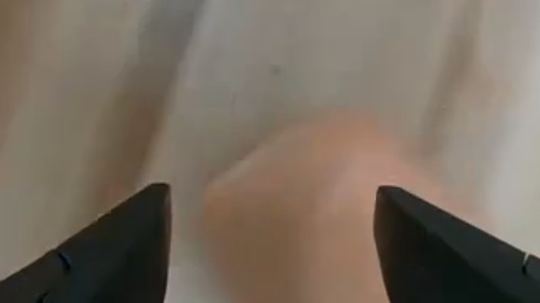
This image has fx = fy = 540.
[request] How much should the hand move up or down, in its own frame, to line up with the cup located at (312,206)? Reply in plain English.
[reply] It's 3.5 cm down.
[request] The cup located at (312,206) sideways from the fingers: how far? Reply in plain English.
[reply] It comes to 1.6 cm right.
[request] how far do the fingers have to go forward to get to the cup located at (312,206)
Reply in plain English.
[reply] 6.5 cm from the fingertips.
